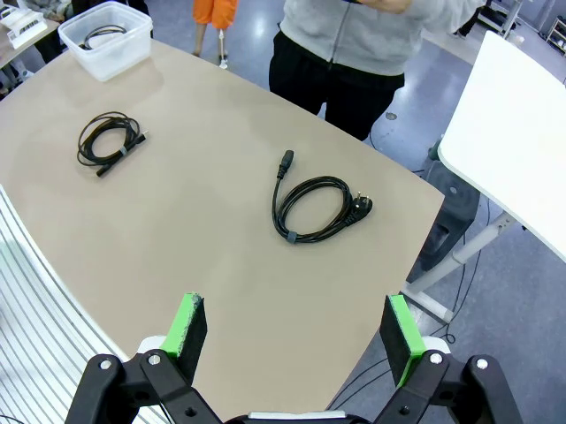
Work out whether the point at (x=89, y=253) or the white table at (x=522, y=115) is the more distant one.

The white table at (x=522, y=115).

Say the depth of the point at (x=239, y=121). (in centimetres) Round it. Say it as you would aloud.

Sixty-six centimetres.

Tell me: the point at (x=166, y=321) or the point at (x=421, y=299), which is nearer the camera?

The point at (x=166, y=321).

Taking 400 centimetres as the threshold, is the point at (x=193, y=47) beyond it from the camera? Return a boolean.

False

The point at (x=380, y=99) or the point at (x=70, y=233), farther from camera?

The point at (x=380, y=99).

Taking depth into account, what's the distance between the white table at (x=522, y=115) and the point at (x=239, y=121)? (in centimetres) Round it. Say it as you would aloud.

Ninety-two centimetres.

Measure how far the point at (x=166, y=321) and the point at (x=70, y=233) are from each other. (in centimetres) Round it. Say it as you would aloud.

Twenty-six centimetres.

